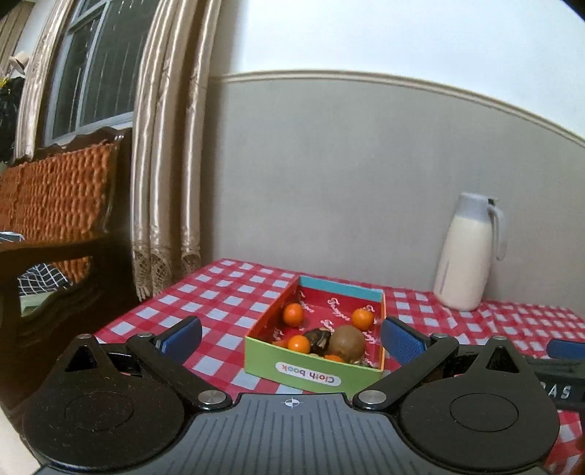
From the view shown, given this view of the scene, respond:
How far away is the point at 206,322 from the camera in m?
0.419

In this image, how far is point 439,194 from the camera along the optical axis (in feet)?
1.973

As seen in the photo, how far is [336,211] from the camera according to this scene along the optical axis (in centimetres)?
68.1

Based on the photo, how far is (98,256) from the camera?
26.13 inches

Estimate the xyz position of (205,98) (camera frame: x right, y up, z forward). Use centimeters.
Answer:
(-23.9, 42.4, 64.0)

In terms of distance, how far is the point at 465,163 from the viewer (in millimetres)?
562

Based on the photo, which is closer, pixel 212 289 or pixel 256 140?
pixel 212 289

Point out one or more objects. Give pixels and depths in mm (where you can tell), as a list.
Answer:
- woven orange chair (55, 197)
- shallow cardboard box (311, 371): 282 mm

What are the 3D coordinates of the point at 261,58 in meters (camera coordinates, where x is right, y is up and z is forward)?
(-0.089, 0.562, 0.642)

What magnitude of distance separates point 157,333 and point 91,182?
64.4 centimetres

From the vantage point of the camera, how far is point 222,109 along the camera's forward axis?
69.5 centimetres

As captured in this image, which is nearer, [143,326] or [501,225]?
[143,326]

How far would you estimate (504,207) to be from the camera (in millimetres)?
553

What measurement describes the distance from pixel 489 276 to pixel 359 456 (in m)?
0.769

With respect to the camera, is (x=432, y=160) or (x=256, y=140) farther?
(x=256, y=140)

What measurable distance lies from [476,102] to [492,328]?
22.01 inches

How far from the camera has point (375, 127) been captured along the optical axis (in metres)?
0.606

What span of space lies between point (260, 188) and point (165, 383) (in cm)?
68.9
